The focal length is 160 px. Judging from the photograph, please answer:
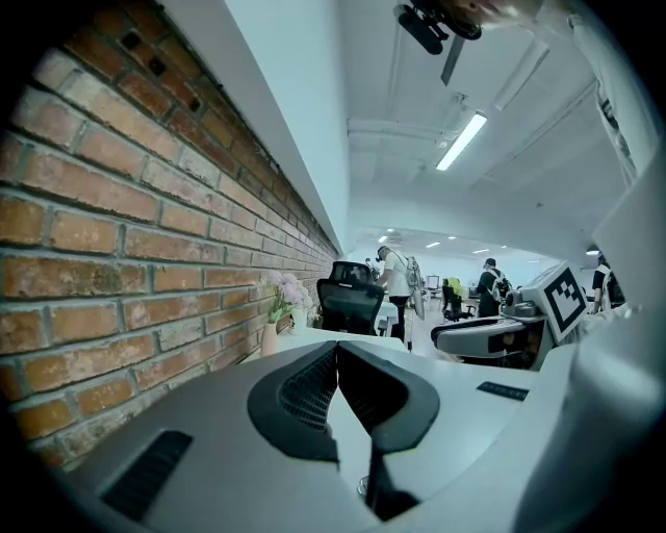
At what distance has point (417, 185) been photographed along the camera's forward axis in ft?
9.624

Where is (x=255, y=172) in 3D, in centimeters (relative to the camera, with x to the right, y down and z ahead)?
(-24.5, -29.3, 42.2)

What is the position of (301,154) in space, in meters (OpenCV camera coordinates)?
(-0.101, -0.347, 0.428)

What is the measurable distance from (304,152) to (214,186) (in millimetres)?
304

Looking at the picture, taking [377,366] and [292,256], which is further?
[292,256]

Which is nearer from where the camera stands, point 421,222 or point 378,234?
point 421,222

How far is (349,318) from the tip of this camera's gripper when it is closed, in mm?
1108

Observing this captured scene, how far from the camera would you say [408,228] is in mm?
3007

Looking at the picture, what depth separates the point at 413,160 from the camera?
7.263ft

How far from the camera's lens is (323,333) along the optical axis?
746 mm

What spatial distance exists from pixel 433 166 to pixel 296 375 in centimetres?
333.4

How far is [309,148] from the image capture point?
19.18 inches

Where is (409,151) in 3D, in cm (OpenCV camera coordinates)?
(118.5, -178.9, 201.1)

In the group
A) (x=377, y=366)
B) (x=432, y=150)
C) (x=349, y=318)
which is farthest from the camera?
(x=432, y=150)

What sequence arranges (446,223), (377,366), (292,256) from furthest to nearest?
1. (446,223)
2. (292,256)
3. (377,366)

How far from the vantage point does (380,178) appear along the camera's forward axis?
2.914m

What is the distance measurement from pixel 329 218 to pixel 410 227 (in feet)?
8.467

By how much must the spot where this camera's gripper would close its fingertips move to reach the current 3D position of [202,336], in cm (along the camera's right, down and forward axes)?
(-31.3, 11.3, 17.5)

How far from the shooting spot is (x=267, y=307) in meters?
0.598

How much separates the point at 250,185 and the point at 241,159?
82 millimetres

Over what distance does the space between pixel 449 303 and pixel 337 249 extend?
2.500 metres

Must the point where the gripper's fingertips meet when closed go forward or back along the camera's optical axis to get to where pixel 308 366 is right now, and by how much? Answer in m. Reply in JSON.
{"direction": "back", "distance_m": 0.039}

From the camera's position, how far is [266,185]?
1.636 ft

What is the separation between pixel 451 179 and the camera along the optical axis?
8.211 feet

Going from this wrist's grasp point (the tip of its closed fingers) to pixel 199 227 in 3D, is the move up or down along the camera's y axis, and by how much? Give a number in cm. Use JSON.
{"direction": "up", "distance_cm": 13.4}

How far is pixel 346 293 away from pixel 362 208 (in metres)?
2.482

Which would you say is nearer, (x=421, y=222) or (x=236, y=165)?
(x=236, y=165)
